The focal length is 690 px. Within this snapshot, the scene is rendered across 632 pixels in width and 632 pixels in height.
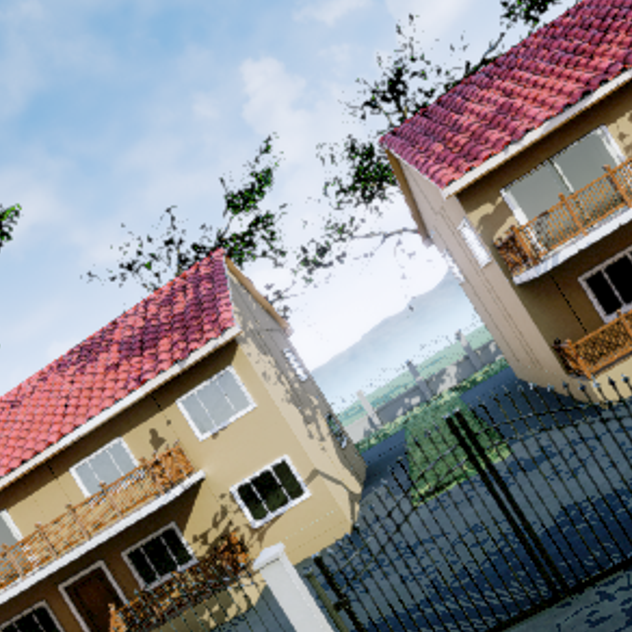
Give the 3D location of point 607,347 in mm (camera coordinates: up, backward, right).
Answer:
(-865, -16896, 6870)

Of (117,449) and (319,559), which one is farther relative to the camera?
(117,449)

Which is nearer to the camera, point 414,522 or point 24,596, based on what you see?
point 414,522

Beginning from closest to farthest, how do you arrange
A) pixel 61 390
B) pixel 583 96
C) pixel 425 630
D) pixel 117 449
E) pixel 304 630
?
pixel 304 630, pixel 425 630, pixel 583 96, pixel 117 449, pixel 61 390

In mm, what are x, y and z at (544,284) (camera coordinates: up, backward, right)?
(694, -18974, 5995)

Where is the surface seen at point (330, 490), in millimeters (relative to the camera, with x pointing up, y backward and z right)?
(-5102, -19510, 360)

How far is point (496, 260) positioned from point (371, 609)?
33.6ft

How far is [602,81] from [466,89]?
215 inches

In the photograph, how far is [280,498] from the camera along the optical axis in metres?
19.6

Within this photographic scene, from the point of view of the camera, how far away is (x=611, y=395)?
660 inches

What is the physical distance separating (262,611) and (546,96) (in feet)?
49.9

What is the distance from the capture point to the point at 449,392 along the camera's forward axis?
117ft

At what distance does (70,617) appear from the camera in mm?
20110

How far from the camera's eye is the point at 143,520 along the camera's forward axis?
1996 centimetres

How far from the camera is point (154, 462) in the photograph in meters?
17.6

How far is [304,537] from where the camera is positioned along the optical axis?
19.4 m

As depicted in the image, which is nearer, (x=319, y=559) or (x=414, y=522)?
(x=319, y=559)

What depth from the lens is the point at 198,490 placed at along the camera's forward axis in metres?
19.8

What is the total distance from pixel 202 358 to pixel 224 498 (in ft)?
13.7

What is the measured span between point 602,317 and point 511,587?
1045 centimetres

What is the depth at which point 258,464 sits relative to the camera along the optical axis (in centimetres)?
1963

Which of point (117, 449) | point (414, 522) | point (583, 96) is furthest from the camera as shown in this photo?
point (117, 449)

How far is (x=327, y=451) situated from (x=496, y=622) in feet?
45.1
